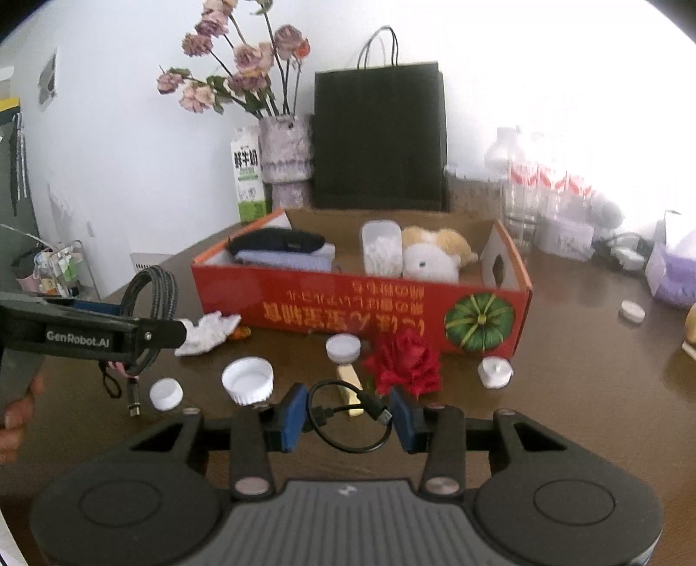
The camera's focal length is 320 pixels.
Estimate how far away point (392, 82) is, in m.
0.473
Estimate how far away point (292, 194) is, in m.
0.665
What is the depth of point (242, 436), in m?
0.075
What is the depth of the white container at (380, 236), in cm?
37.1
